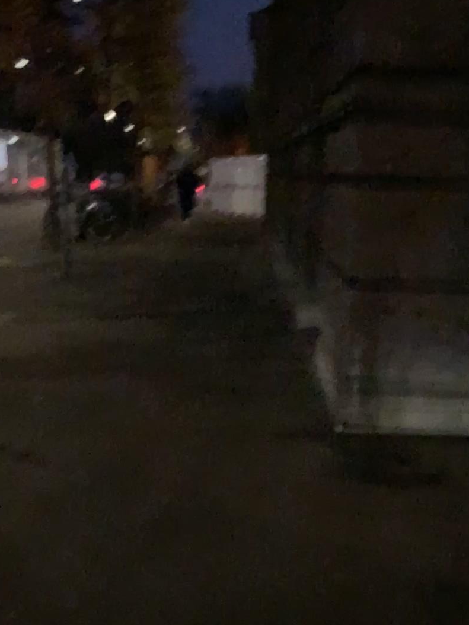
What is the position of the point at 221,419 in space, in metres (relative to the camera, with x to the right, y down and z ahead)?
(-0.07, 0.56, 4.96)

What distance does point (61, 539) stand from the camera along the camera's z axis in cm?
333

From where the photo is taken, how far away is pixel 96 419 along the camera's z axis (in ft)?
16.0

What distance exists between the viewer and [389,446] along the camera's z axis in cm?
461

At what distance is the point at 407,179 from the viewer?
4.82m

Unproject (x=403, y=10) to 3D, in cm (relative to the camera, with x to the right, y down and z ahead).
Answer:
(82, -145, 470)

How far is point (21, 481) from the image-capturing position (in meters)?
3.92

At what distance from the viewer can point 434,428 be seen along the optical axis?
4.86 m

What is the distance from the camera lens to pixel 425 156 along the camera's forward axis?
4.79 m

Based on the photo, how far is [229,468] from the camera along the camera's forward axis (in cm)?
419

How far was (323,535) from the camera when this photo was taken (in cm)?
347
